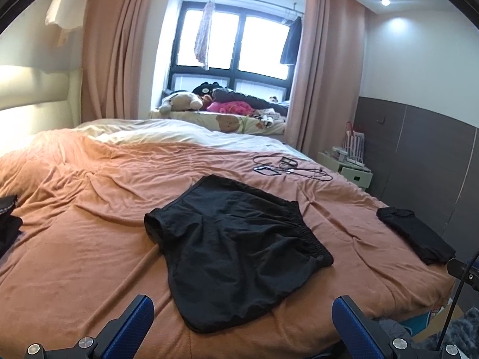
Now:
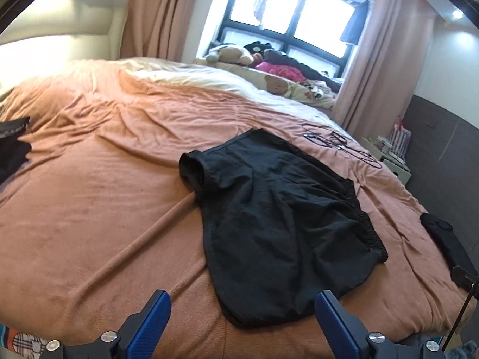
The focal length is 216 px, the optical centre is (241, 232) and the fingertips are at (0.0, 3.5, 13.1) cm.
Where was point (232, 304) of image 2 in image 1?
[190, 317]
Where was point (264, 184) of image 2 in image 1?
[212, 225]
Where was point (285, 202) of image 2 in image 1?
[229, 237]
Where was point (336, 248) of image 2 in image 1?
[278, 264]
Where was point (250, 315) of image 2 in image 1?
[203, 322]
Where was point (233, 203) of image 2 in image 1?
[187, 246]
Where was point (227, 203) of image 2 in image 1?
[183, 247]
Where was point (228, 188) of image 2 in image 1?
[183, 235]
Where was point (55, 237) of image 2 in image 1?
[60, 291]
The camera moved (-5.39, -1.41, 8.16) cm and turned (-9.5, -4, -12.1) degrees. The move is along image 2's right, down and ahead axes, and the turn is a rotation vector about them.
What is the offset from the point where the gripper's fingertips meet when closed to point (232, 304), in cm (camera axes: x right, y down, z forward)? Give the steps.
Same point in image 1: (190, 317)
Lens distortion: too large to triangulate
Estimated depth ~ 18.9 cm
Right of the camera ~ -0.8 cm
Down from the camera ~ 6.6 cm
Offset = (right, down, depth) - fingertips = (-0.8, 6.6, 18.9) - (0.0, 3.5, 13.1) = (-0.8, 3.1, 5.8) cm
Is that point where the fingertips would close? no
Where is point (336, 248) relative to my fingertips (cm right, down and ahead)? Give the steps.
Same point in image 1: (278, 264)
Lens distortion: too large to triangulate
Estimated depth ~ 27.4 cm
Right of the camera ~ 13.1 cm
Down from the camera ~ 2.2 cm
Offset = (right, down, depth) - fingertips = (13.1, 2.2, 27.4) - (0.0, 3.5, 13.1) = (13.1, -1.3, 14.3) cm
Is that point where the fingertips would close? no
